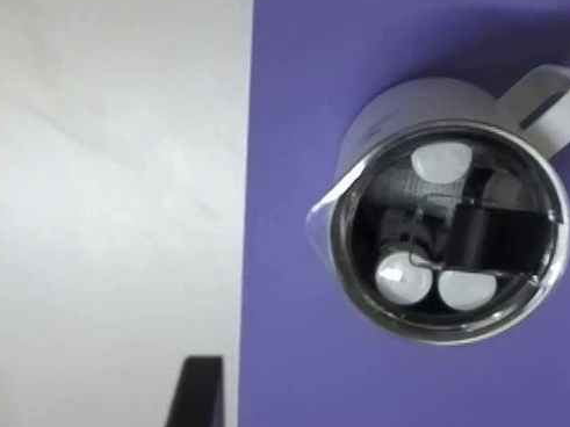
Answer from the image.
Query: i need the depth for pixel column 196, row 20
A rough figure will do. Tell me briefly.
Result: The camera is separated from pixel column 196, row 20 by 39 cm.
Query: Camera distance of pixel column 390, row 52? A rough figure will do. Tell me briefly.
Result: The range from the camera to pixel column 390, row 52 is 39 cm.
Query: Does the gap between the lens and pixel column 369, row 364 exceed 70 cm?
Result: No.
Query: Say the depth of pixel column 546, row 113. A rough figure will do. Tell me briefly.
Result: In camera coordinates, pixel column 546, row 113 has a depth of 31 cm.
